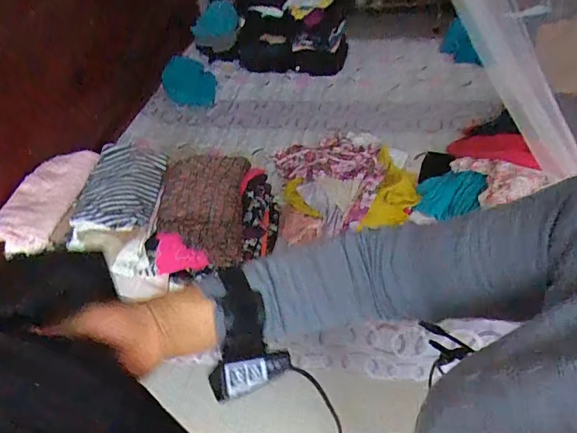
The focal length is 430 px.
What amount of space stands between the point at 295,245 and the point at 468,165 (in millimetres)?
551

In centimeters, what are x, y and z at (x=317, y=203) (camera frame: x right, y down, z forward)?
(8.6, -4.0, 126.4)

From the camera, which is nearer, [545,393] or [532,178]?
[545,393]

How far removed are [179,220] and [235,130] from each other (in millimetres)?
873

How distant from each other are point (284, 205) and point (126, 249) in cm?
48.8

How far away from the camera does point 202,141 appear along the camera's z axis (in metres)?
1.98

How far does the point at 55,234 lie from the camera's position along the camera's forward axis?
3.526ft

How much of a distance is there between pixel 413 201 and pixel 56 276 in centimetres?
103.3

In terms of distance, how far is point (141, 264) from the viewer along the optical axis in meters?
1.07

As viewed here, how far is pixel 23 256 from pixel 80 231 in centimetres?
21.7

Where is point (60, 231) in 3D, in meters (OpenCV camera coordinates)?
(-0.580, 0.038, 1.088)

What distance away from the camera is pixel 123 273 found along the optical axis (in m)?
1.08

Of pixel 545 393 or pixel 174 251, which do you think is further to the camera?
pixel 174 251

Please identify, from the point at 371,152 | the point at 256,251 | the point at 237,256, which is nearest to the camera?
the point at 237,256

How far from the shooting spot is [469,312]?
348 millimetres

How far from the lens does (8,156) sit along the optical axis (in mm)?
1163

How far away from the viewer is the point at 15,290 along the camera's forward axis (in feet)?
3.74

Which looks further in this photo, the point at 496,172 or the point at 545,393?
the point at 496,172

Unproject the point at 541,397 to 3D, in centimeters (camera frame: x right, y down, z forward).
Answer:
(11.9, 8.5, 20.1)

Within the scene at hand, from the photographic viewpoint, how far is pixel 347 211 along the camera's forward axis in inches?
49.34

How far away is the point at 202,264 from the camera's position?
3.401ft

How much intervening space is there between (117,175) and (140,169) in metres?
0.06

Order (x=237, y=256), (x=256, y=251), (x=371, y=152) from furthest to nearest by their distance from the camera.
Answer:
(x=371, y=152), (x=256, y=251), (x=237, y=256)
